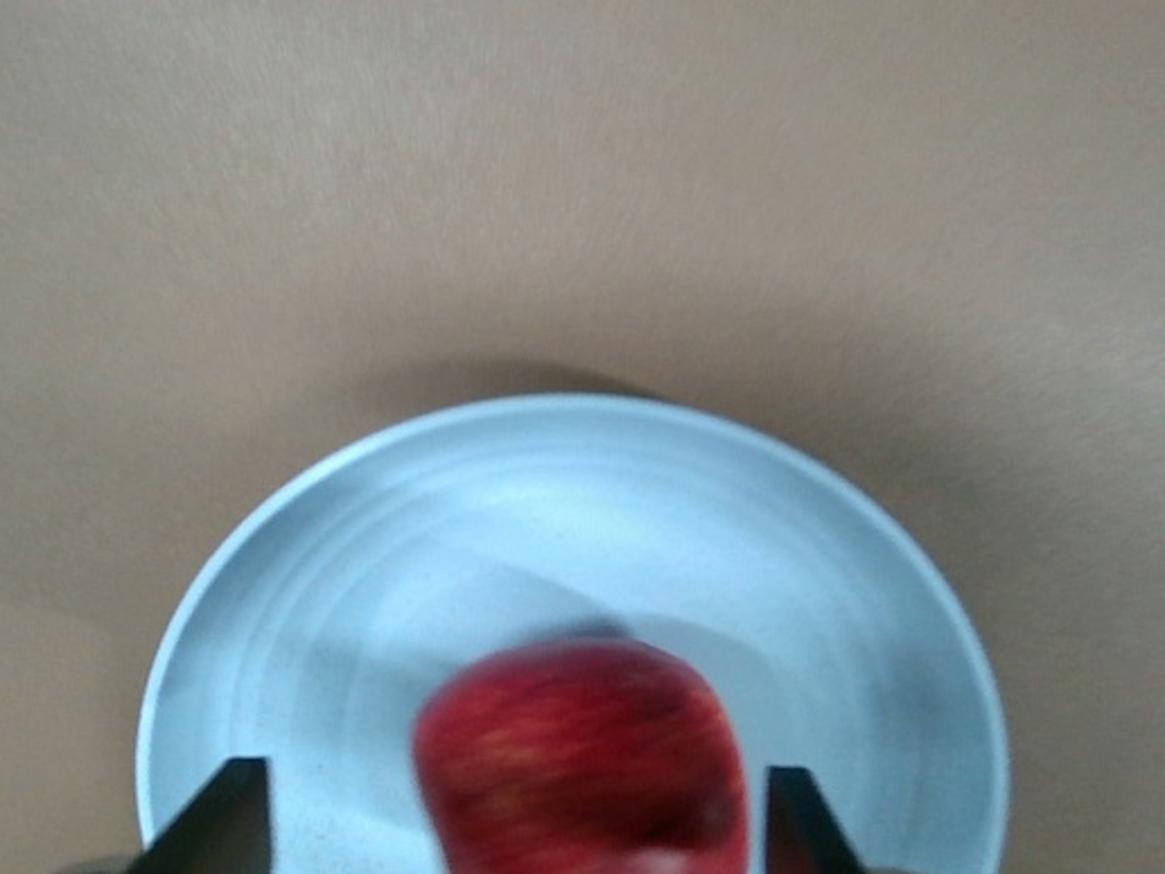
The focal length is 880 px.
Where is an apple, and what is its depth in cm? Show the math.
Position in the image: (579, 762)
Endpoints: (448, 866), (744, 785)
Size in pixels = √((744 − 448)² + (866 − 785)²) = 307 px
Real size ≈ 6.4 cm
Depth = focal length × real size / size in pixels = 880 × 6.4 / 307 = 18.3 cm
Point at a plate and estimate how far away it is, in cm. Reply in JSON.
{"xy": [479, 529], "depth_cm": 20.6}
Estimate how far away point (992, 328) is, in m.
0.203
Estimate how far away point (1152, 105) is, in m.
0.192
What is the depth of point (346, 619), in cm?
21.3
